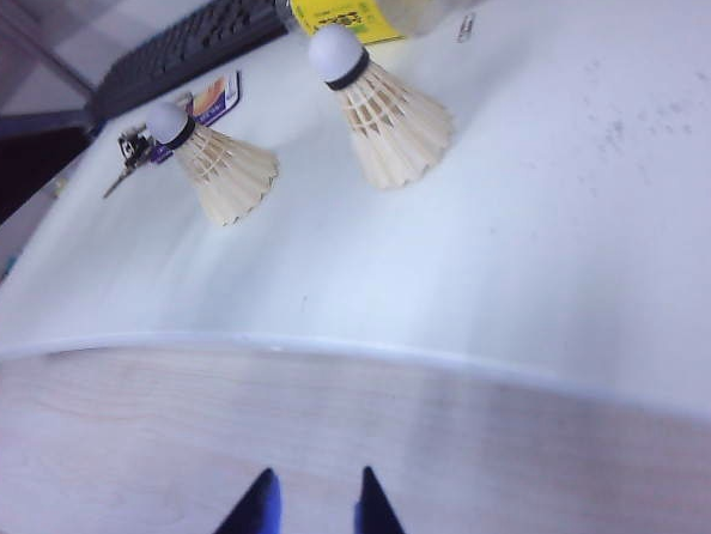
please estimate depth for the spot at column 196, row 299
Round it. 37 cm
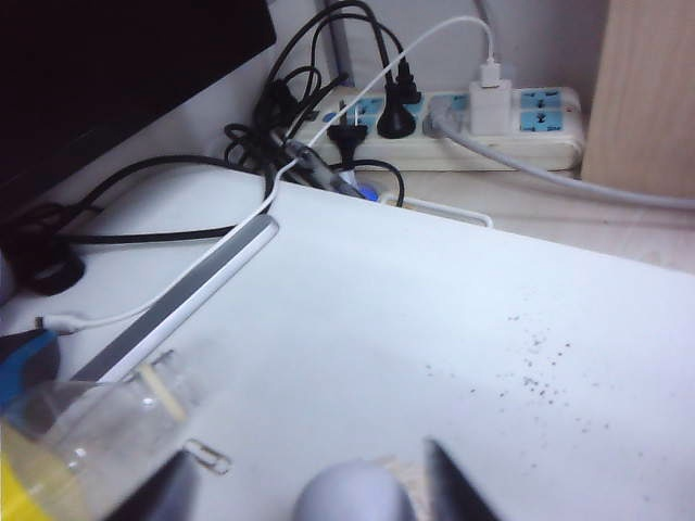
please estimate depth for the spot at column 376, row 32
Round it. 45 cm
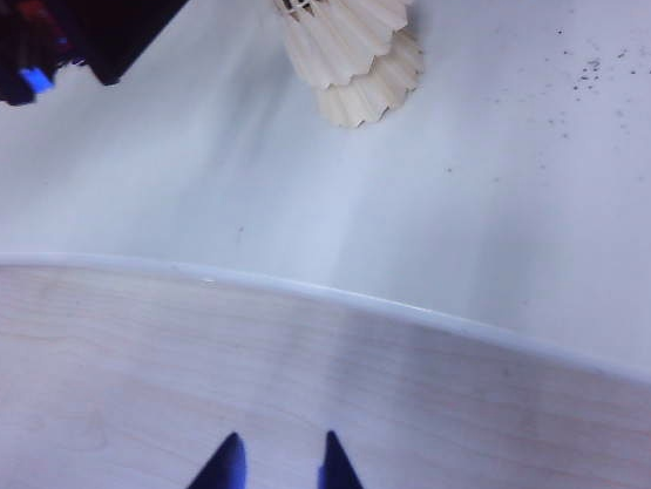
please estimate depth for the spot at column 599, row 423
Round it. 21 cm
